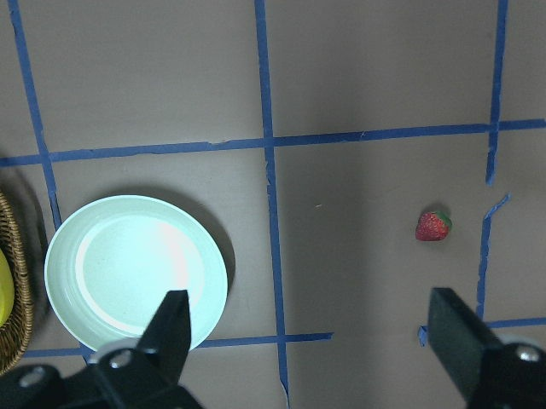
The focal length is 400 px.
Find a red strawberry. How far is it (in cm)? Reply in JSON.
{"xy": [435, 225], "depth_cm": 41.6}
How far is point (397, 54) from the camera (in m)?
0.399
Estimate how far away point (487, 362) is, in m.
0.106
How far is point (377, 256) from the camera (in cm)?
45.3
